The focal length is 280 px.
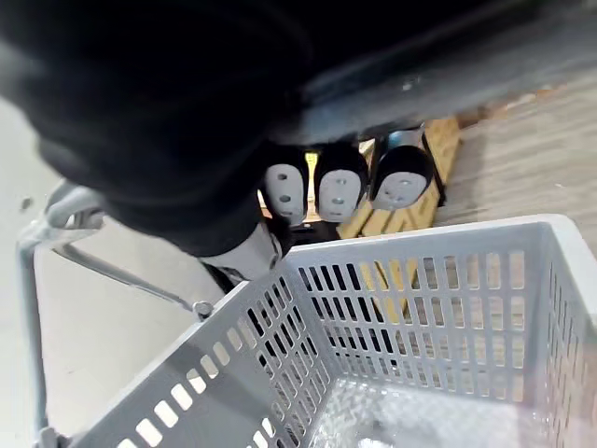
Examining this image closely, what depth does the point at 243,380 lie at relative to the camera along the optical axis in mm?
262

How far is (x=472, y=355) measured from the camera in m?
0.264

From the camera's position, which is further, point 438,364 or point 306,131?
point 438,364

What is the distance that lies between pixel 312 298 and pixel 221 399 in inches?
5.98

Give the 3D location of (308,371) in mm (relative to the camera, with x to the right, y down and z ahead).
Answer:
(20, 160, 332)

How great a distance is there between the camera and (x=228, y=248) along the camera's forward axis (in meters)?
0.089

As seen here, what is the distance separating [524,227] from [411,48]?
208mm

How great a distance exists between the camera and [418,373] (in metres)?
0.308

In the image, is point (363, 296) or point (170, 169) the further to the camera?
point (363, 296)

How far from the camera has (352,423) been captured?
327 mm

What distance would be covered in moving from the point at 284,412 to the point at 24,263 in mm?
262

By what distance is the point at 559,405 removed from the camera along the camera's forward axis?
0.548ft

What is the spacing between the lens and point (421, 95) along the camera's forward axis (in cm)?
6.0

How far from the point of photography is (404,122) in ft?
0.220

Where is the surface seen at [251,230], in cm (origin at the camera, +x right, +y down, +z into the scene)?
(-1.3, -0.2, 8.9)

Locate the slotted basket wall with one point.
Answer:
[420, 308]

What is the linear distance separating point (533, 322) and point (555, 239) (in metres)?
0.094

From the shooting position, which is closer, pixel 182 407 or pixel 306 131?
pixel 306 131
